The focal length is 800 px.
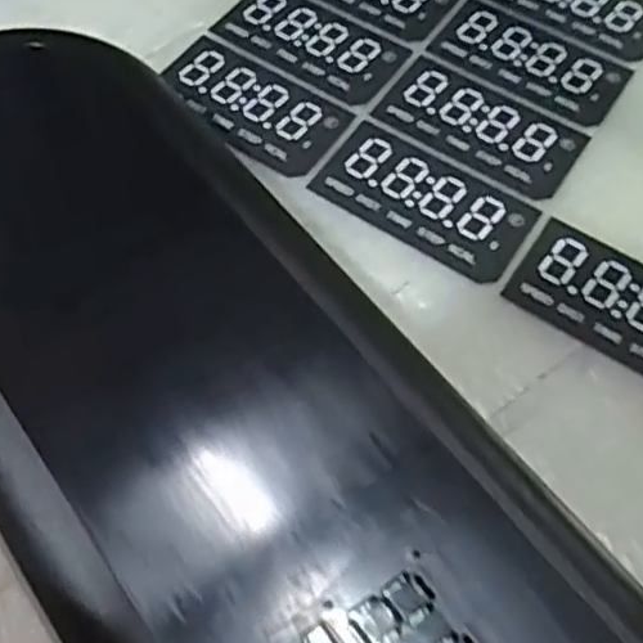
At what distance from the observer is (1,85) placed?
12.68 inches

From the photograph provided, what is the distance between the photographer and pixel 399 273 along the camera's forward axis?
333mm

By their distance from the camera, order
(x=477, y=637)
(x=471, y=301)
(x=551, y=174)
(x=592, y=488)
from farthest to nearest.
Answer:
(x=551, y=174) > (x=471, y=301) > (x=592, y=488) > (x=477, y=637)

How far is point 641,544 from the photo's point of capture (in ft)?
0.94

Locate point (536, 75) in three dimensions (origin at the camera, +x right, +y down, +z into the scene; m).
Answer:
(0.107, -0.122, 0.397)

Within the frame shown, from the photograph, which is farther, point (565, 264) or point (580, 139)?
point (580, 139)

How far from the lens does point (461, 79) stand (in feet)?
1.28

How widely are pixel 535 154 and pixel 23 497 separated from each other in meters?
0.26

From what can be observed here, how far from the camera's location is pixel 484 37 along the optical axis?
1.332 feet

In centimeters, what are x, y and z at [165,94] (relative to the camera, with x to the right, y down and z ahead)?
(-6.7, -9.7, 33.4)

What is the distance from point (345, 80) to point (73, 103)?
13.1 cm

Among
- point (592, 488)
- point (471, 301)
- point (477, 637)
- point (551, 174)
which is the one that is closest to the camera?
point (477, 637)

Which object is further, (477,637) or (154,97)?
(154,97)

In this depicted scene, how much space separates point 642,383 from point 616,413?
1.7cm

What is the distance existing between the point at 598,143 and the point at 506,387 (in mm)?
138

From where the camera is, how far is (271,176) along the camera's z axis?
1.166 feet

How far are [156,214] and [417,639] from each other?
9.32 inches

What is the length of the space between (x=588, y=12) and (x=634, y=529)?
0.27 metres

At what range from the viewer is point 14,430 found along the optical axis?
0.23m

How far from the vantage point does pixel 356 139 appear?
368 millimetres

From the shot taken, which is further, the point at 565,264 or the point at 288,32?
the point at 288,32

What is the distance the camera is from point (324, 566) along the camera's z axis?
0.23 meters

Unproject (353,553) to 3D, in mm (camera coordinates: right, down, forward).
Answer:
(9, 65, 229)
